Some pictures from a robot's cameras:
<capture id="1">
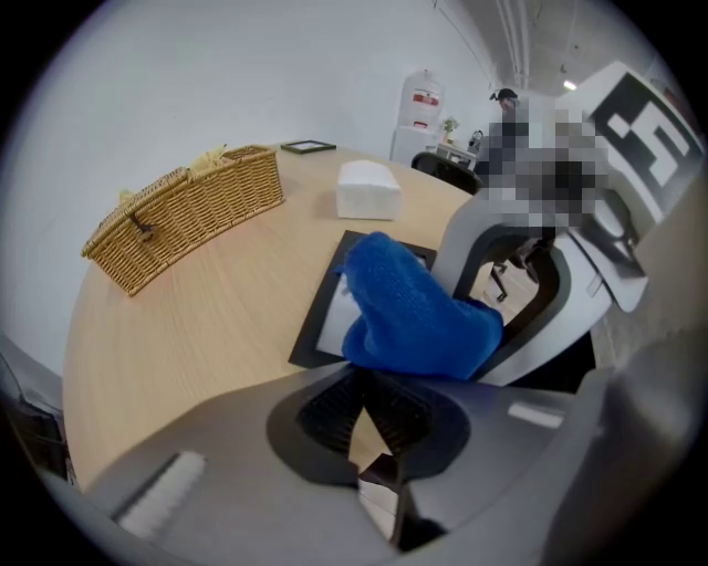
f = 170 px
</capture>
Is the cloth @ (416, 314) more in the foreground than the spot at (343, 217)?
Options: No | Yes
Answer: Yes
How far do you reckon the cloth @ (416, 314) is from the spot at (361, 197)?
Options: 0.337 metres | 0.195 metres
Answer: 0.195 metres
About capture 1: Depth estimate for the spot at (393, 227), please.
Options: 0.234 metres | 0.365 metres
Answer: 0.234 metres
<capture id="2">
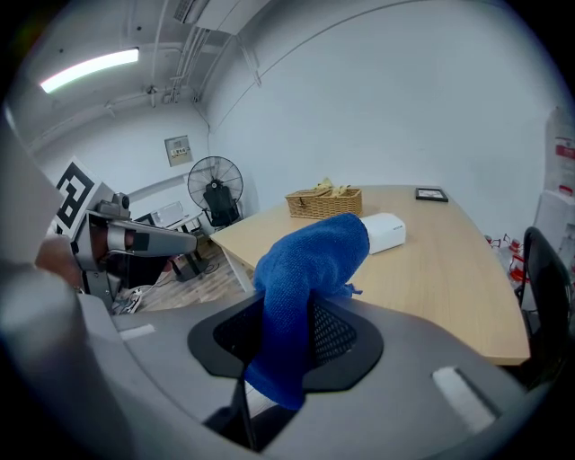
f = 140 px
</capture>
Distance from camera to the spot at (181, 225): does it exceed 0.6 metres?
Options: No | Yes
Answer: Yes
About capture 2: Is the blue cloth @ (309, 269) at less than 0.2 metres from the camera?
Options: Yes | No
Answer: Yes
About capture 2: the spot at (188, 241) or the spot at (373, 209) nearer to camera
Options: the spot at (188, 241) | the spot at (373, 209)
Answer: the spot at (188, 241)
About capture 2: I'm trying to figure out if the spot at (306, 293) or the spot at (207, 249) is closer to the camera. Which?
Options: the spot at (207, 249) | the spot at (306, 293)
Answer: the spot at (306, 293)
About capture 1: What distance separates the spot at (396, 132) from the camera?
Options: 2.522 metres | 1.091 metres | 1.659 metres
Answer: 1.091 metres
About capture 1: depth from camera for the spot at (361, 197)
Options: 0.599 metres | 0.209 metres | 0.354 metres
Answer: 0.209 metres
